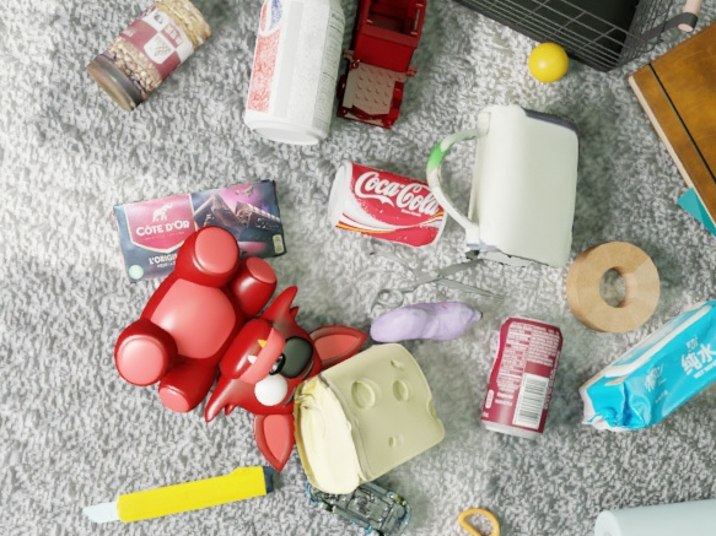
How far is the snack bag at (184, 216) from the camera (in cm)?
105.3
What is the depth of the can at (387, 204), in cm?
107.7
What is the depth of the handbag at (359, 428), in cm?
103.6
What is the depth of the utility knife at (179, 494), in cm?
104.5
